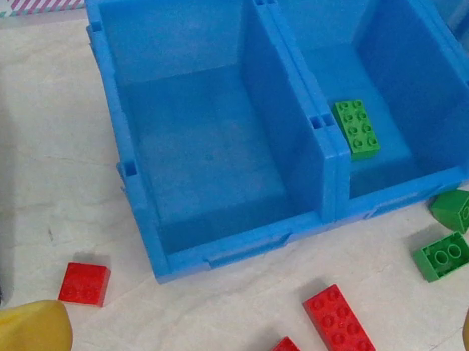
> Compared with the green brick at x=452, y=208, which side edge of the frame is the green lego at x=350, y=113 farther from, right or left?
Right.
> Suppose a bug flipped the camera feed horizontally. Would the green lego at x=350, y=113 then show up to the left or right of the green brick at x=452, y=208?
Right.
